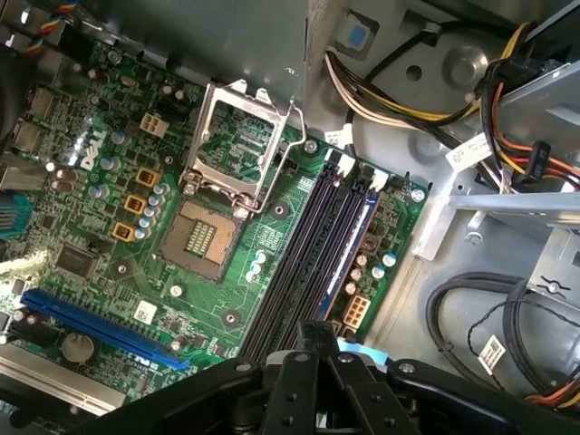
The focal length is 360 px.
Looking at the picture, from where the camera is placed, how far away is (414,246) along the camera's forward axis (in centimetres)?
23.2

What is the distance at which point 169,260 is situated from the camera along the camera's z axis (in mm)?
221

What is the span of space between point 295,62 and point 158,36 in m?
0.095

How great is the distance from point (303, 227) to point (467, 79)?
0.464 ft

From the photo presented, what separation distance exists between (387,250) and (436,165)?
64 millimetres

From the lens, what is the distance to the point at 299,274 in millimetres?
218

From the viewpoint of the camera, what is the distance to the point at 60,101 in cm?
21.9

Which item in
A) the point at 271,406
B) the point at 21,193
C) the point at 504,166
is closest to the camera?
the point at 271,406

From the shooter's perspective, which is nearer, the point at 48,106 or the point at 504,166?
the point at 504,166

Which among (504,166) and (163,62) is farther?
(163,62)

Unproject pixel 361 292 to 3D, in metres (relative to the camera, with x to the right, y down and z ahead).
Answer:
(0.044, 0.044, 0.222)

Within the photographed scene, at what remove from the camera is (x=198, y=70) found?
22.1 centimetres

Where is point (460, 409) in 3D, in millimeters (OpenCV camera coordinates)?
(44, 49, 92)

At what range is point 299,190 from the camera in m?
0.220

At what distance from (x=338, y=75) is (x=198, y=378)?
0.174 m

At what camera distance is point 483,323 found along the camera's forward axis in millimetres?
239

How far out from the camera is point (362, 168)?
20.5 centimetres

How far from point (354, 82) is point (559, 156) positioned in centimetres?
12.6

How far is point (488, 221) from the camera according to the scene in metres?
0.234

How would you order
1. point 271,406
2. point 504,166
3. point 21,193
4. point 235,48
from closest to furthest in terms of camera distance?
point 271,406
point 235,48
point 504,166
point 21,193

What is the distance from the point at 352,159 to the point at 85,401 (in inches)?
8.45

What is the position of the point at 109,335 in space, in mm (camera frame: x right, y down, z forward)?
(-111, 70, 217)
